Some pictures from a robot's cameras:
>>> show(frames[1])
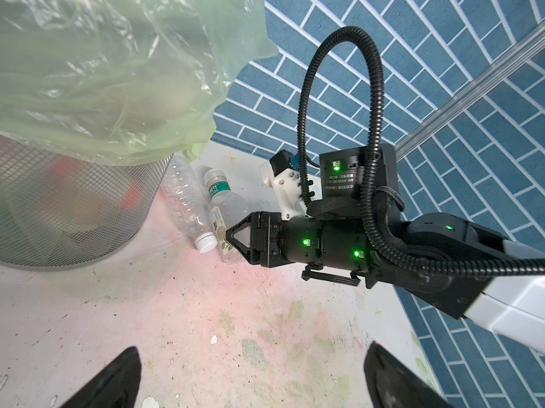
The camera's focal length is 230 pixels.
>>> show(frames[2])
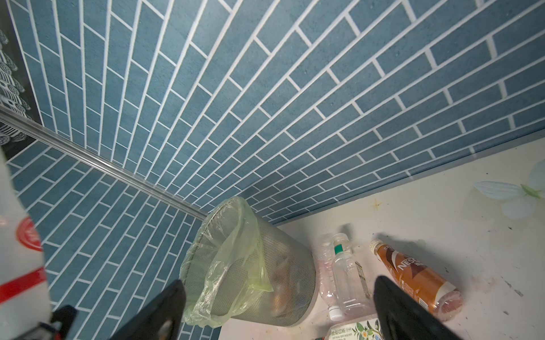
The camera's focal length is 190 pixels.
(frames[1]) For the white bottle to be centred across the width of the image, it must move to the right.
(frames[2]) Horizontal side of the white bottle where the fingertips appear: left
